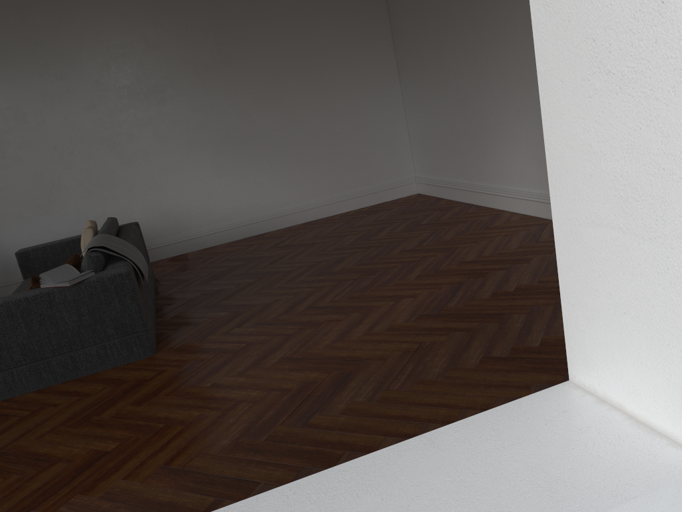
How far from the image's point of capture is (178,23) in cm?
702

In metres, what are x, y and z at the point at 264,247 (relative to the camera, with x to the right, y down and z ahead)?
(-0.91, -0.26, 6.97)

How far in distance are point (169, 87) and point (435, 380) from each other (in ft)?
18.3

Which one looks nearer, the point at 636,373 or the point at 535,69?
the point at 636,373

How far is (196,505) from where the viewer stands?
2.41m

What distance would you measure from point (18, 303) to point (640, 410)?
3.91 m

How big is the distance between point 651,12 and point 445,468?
0.67 m

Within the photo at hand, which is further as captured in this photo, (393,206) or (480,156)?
(393,206)

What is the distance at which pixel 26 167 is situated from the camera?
685 centimetres

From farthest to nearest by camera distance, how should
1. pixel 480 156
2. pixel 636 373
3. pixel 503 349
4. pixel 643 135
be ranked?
1. pixel 480 156
2. pixel 503 349
3. pixel 636 373
4. pixel 643 135

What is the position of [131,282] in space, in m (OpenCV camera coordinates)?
(-1.43, 0.09, 4.04)

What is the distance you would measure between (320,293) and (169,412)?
1.83 meters

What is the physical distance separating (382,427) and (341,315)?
159 cm

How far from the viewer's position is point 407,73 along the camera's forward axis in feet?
25.3

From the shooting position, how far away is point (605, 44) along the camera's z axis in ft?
2.56

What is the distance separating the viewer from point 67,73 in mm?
6783

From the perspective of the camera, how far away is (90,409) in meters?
3.53

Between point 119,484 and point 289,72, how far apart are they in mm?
5969

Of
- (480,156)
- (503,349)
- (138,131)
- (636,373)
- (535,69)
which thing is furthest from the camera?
(138,131)

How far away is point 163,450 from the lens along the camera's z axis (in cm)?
289

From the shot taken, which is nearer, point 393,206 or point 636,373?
point 636,373

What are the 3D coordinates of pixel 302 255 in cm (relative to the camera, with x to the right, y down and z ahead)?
(-40, -15, 620)

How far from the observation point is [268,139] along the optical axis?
7.61 metres
